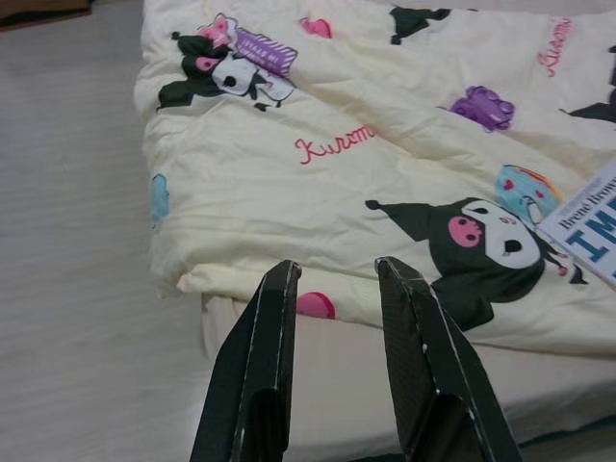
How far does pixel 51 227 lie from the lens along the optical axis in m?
0.957

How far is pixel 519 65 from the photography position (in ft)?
2.092

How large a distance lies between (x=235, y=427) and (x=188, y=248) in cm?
42.1

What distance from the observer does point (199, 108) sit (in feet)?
1.860

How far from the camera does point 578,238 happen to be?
1.537 ft

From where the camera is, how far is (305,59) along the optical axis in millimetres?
584

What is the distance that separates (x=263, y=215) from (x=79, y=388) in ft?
2.045

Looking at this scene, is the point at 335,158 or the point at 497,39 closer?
the point at 335,158

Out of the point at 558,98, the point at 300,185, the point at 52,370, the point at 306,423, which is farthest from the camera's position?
the point at 52,370

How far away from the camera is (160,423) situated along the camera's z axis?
76.4 centimetres

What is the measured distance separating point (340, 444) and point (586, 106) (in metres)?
0.609

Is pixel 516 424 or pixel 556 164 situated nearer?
pixel 516 424

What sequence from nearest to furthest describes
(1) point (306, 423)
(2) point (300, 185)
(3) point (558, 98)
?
(1) point (306, 423) → (2) point (300, 185) → (3) point (558, 98)

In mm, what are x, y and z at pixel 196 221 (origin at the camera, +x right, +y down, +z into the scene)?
(-137, -13, 471)

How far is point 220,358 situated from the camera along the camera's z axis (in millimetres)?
74

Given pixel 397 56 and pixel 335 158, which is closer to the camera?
pixel 335 158

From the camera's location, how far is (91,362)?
2.670 feet

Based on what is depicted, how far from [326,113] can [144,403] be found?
654 millimetres

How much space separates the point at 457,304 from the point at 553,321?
0.334 feet

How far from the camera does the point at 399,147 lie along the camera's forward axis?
1.786ft

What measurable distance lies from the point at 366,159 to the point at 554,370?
324 millimetres

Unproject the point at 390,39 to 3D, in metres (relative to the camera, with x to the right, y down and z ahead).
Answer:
(0.126, -0.314, 0.641)

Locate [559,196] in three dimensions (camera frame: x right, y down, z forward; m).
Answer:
(0.322, -0.048, 0.516)
